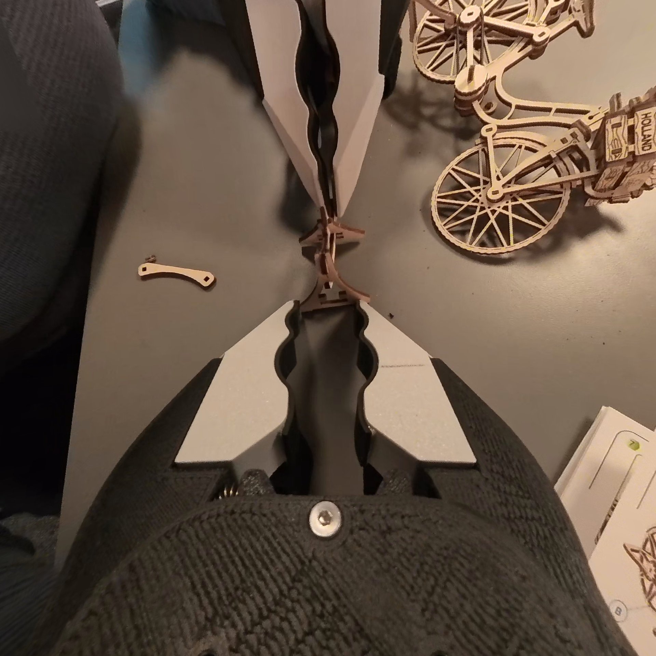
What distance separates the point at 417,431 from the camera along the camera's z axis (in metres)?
0.070

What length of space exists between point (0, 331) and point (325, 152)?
9.47 inches

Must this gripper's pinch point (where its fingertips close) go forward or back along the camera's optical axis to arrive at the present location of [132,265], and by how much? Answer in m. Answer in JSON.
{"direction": "forward", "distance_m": 0.038}

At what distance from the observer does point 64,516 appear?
0.145m

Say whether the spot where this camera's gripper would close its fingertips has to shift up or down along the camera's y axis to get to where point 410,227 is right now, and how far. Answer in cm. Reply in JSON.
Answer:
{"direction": "up", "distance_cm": 4.8}

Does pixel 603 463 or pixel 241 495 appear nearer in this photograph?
pixel 241 495

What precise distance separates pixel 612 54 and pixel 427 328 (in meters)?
0.233

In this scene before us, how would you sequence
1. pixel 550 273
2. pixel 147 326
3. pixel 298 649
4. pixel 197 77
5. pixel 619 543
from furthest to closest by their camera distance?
1. pixel 197 77
2. pixel 147 326
3. pixel 550 273
4. pixel 619 543
5. pixel 298 649

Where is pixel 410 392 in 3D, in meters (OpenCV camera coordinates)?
(0.024, 0.019, 0.082)

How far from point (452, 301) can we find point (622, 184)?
0.093 metres

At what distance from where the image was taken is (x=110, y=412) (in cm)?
16.0

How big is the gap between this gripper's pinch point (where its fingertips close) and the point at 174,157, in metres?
0.184

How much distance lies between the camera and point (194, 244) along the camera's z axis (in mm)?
189

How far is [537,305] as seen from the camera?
143 mm

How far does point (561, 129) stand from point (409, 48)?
0.135 m

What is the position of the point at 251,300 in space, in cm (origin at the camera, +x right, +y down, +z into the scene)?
(-4.7, -1.7, 16.9)

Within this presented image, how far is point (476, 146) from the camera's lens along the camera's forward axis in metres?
0.160

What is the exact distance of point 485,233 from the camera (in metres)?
0.159

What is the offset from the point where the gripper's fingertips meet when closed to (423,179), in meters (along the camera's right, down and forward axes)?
(0.062, -0.083, 0.025)

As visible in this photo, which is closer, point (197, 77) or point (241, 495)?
point (241, 495)

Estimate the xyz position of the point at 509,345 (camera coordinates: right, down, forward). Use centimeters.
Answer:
(9.2, 0.9, 13.9)

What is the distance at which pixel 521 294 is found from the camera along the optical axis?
0.146 meters

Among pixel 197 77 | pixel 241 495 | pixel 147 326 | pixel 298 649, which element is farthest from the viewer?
pixel 197 77

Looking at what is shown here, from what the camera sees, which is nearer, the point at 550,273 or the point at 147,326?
the point at 550,273

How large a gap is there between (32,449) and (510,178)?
39.5 cm

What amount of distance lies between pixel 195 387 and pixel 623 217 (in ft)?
0.742

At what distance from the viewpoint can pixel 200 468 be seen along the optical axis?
6.3 centimetres
